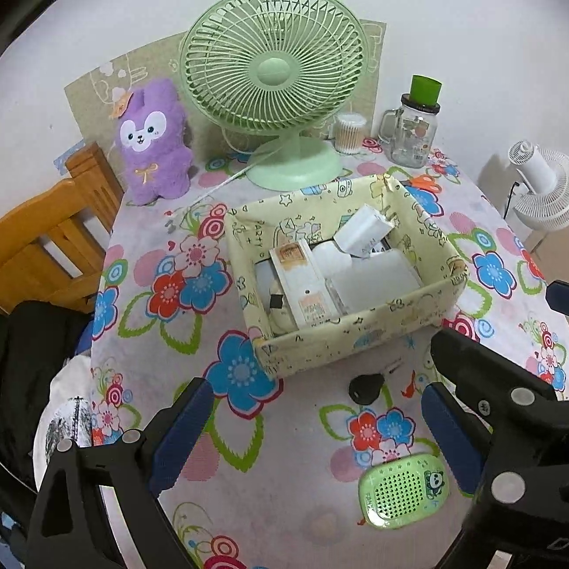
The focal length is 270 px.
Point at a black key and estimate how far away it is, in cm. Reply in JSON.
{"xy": [366, 388], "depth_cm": 26.4}
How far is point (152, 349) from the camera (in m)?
0.28
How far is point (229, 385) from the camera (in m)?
0.26
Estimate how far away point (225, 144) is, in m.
0.45
